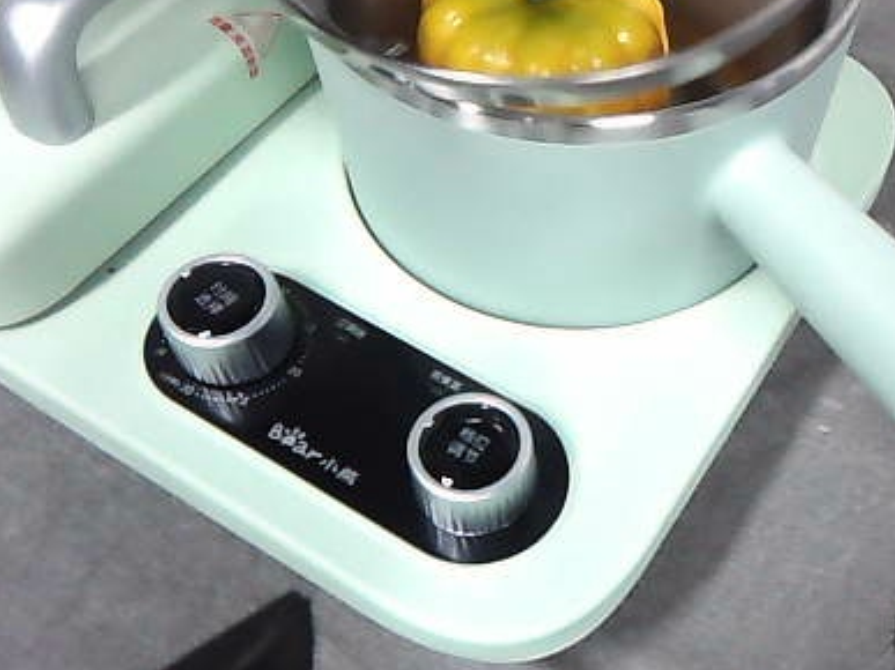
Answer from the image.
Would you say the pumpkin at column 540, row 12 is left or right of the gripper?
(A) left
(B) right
(A) left
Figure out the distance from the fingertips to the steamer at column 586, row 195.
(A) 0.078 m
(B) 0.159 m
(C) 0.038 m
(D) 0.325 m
(B) 0.159 m
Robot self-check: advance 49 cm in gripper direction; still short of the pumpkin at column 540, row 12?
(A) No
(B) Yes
(A) No
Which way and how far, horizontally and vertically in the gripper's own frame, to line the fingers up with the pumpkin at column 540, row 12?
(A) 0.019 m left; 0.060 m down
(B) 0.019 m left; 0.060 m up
(B) 0.019 m left; 0.060 m up
